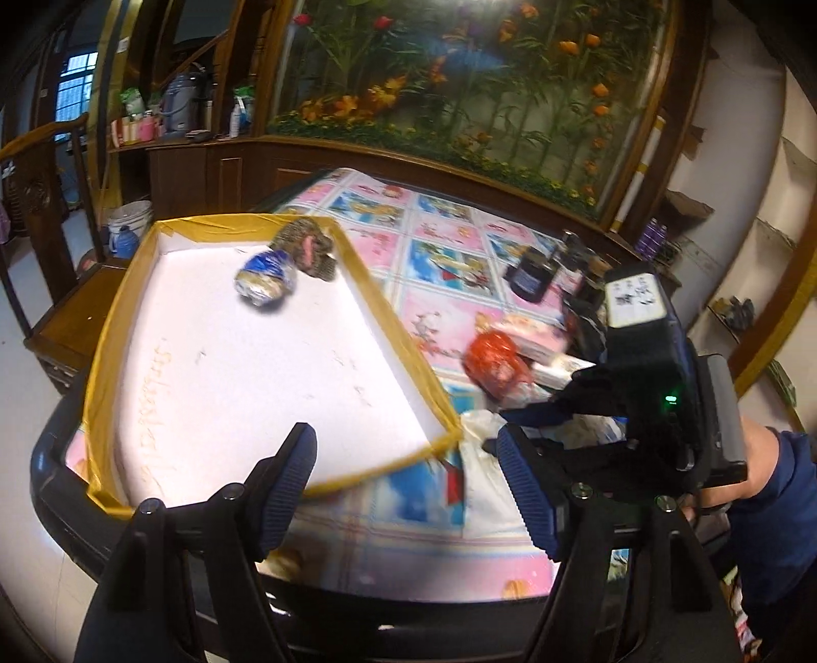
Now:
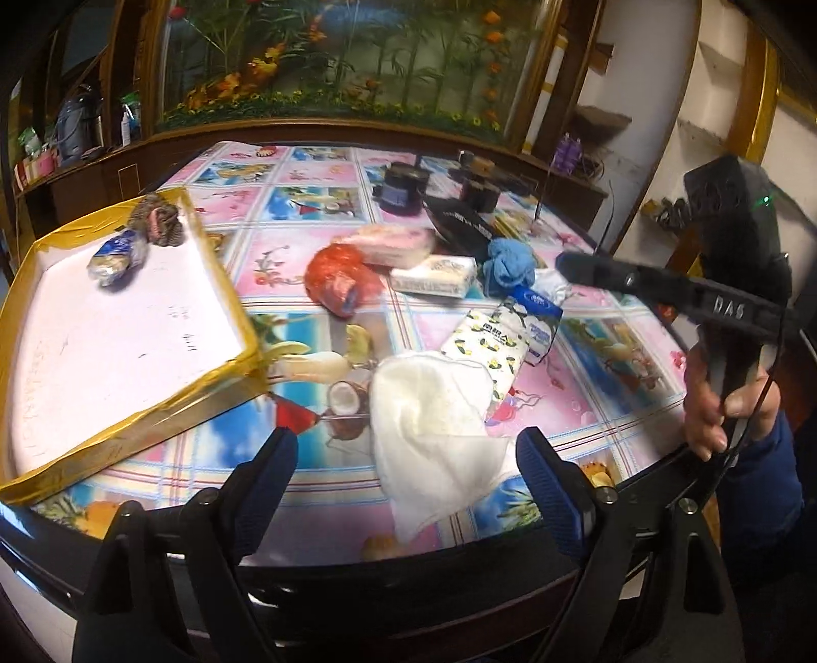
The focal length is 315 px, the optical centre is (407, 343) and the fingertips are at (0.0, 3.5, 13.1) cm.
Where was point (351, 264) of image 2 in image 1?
[511, 355]
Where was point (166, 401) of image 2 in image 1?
[383, 466]
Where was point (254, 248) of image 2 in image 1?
[407, 307]
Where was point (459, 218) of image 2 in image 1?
[593, 325]
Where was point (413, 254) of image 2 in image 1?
[555, 355]
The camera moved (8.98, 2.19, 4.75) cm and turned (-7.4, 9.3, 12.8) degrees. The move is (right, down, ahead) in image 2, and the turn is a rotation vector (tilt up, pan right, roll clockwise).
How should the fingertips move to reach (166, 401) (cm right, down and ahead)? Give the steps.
In image 1: (383, 466)
Lens distortion: too large to triangulate
Depth ~ 11.5 cm
Right of the camera ~ -11.4 cm
Down from the camera ~ 2.8 cm
From the fingertips = (right, down, depth) - fingertips = (-11.4, 2.8, 11.5) - (0.0, 3.5, 13.1) = (-11.4, -0.7, -1.6) cm
Between the fingers? no
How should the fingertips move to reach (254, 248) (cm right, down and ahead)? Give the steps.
In image 1: (407, 307)
Lens distortion: too large to triangulate
Depth ~ 28.7 cm
Right of the camera ~ -15.8 cm
Down from the camera ~ -9.8 cm
From the fingertips = (right, down, depth) - fingertips = (-15.8, -9.8, 28.7) - (0.0, 3.5, 13.1) = (-15.8, -13.3, 15.6) cm
Between the fingers? no
